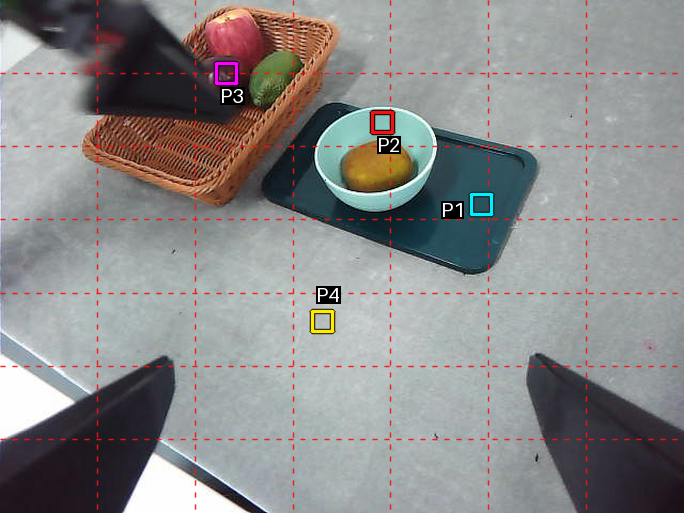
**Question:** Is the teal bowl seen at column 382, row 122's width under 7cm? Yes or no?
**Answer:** No.

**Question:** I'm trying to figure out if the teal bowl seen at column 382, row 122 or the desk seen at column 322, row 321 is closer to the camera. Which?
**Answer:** The desk.

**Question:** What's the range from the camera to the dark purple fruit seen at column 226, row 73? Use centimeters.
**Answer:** Approximately 56.0cm.

